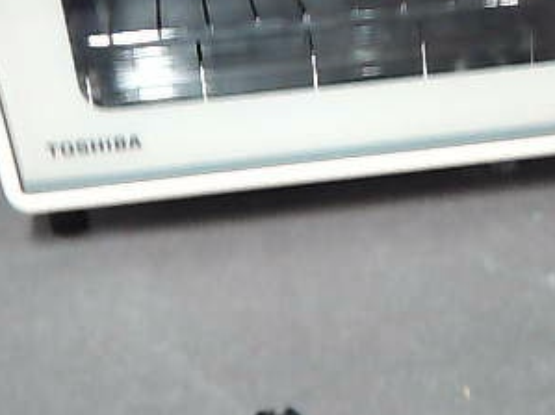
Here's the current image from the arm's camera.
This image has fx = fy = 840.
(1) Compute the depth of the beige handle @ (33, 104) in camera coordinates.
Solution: The camera can't see the beige handle from here.
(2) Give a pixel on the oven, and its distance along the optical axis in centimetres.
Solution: (318, 121), 39.1cm
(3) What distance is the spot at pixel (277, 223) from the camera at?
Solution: 41.7cm, roughly.
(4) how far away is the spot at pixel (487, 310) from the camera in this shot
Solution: 34.6cm, roughly.
